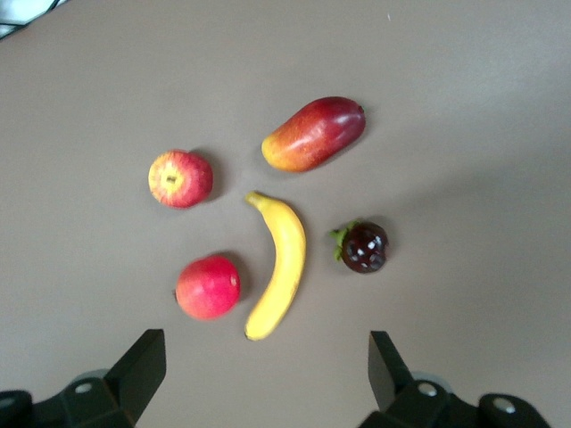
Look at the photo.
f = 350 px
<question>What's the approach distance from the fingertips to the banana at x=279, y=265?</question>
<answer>About 10.0 inches along the axis.</answer>
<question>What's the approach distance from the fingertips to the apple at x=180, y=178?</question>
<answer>About 9.2 inches along the axis.</answer>
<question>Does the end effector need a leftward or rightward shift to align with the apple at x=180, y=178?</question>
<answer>Left, as far as I can tell.</answer>
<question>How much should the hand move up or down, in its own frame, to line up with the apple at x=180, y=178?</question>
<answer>The gripper should go 3.4 inches up.</answer>
